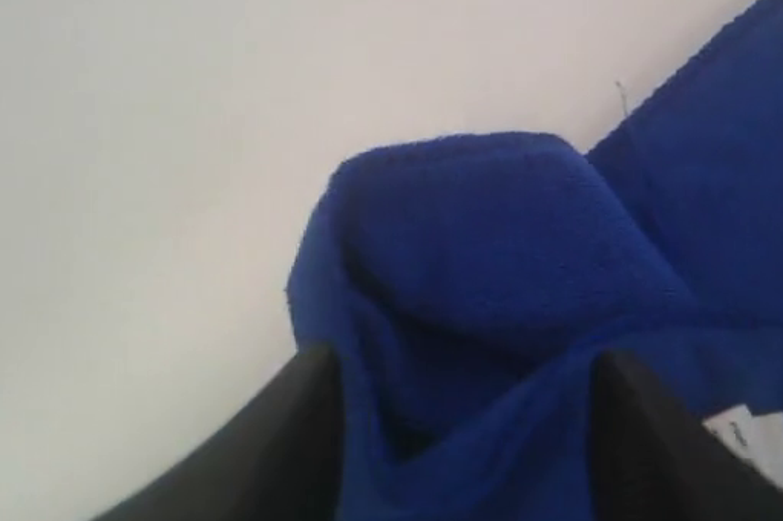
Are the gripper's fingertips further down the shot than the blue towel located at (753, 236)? yes
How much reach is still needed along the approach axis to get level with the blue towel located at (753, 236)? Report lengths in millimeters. 104 mm
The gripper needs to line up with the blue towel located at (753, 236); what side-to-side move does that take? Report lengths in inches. right by 3.4 in
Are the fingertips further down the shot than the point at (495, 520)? no
